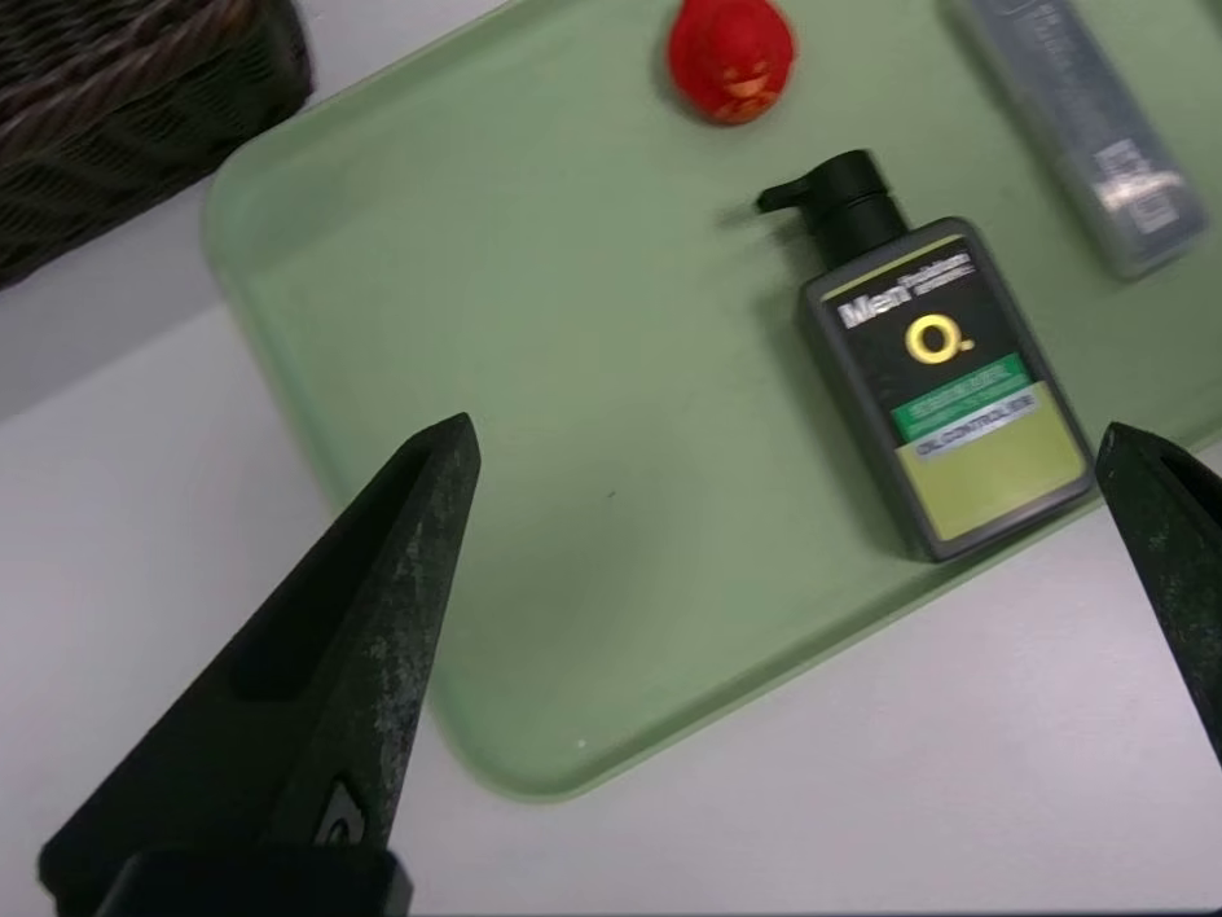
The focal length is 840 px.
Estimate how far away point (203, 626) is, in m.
0.305
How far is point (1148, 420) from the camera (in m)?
0.300
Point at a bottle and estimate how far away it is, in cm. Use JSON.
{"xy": [944, 377], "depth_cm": 26.7}
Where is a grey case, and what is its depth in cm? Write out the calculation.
Location: (1078, 143)
Edges: (1038, 144), (1127, 87)
Apparent size = √((1127 - 1038)² + (144 - 87)²) = 106 px
Real size ≈ 3.7 cm
Distance = focal length · real size / apparent size = 840 · 3.7 / 106 = 29.3 cm
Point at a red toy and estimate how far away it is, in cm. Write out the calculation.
Location: (730, 57)
Edges: (664, 63), (794, 63)
Apparent size = 794 - 664 = 130 px
Real size ≈ 4.7 cm
Distance = focal length · real size / apparent size = 840 · 4.7 / 130 = 30.4 cm
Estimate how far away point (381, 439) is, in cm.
30.8
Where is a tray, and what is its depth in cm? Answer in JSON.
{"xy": [321, 324], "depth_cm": 31.2}
